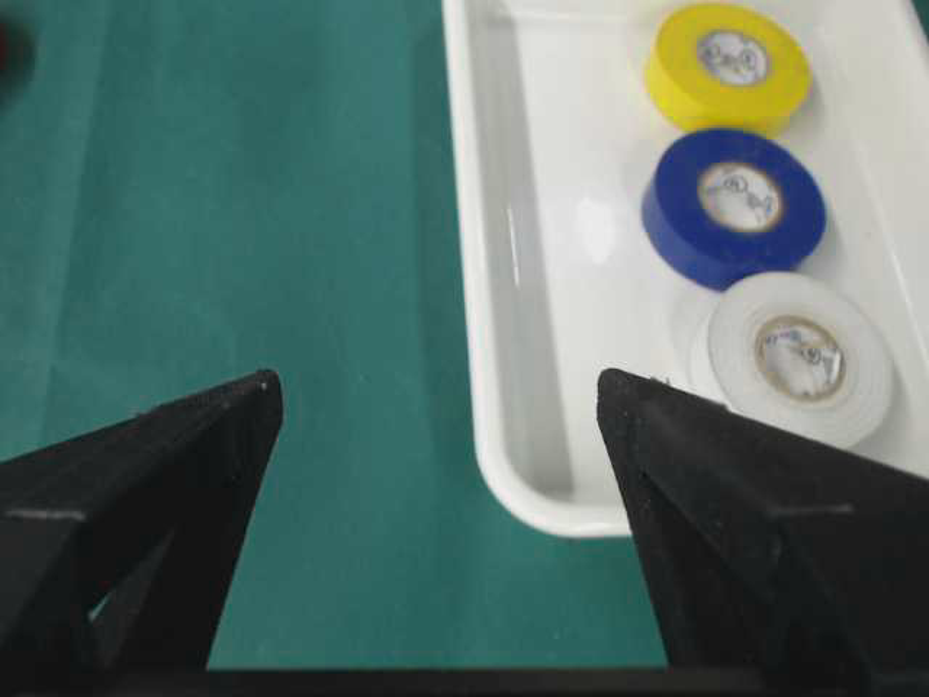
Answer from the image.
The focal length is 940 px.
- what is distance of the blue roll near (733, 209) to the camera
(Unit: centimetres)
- 39.4 centimetres
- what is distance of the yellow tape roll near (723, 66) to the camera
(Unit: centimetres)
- 43.5 centimetres
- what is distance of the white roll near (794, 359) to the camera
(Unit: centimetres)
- 36.4 centimetres
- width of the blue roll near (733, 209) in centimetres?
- 7.3 centimetres
